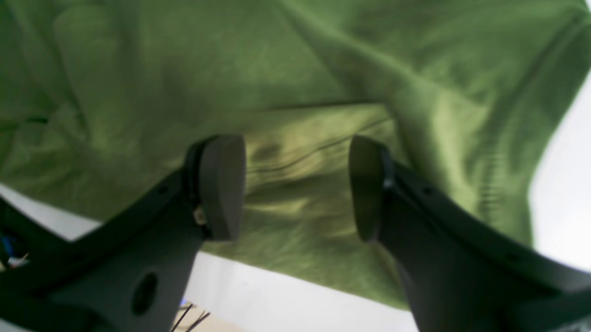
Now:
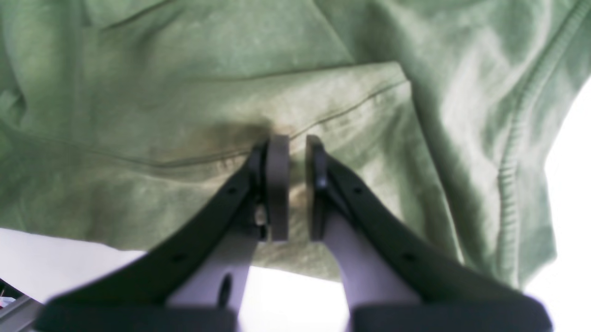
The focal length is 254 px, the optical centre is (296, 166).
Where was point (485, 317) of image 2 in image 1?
on the gripper
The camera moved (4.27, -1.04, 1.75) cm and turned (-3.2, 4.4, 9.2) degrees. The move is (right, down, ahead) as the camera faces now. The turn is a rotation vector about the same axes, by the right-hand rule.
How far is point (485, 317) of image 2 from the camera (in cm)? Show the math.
Match in image 1: it moves with the camera, so can't triangulate
Depth ≈ 3.9 cm
